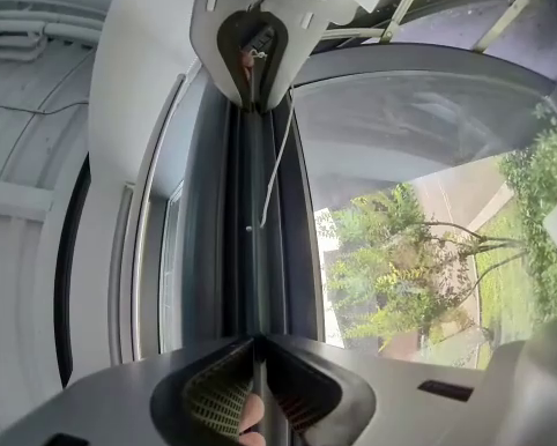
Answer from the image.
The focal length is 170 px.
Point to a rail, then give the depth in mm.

(x=250, y=230), 126 millimetres

